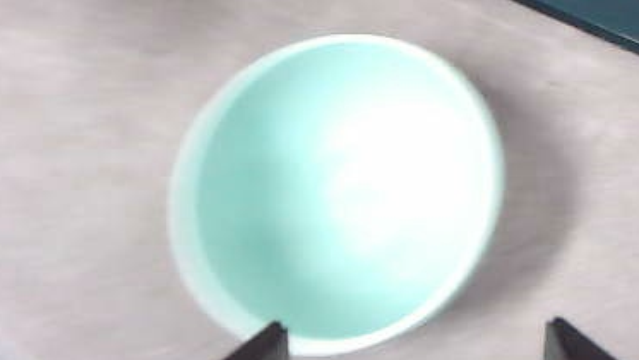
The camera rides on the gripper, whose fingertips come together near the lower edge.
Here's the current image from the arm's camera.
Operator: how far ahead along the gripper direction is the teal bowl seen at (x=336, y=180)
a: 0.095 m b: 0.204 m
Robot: b
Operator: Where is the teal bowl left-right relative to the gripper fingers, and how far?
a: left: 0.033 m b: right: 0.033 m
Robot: a
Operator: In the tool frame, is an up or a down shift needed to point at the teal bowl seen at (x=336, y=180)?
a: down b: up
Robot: a
